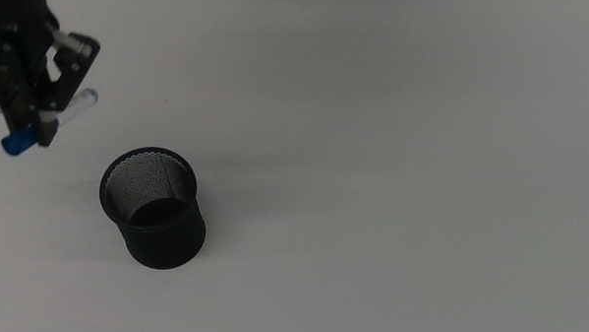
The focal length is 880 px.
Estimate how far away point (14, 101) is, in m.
0.66
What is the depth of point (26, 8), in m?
0.57
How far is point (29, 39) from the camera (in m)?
0.59
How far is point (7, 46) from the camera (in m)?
0.59
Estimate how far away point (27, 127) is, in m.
0.69
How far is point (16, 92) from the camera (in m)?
0.66
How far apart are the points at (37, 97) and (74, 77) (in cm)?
4.3
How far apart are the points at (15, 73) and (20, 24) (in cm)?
4.3
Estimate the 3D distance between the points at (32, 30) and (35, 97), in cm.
6.3
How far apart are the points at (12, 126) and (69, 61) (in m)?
0.10
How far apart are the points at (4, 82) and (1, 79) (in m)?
0.003
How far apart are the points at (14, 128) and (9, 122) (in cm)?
0.6
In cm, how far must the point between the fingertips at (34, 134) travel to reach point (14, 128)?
2.0
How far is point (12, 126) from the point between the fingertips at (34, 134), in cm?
2.1
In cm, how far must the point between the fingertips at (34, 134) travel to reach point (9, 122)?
2.5
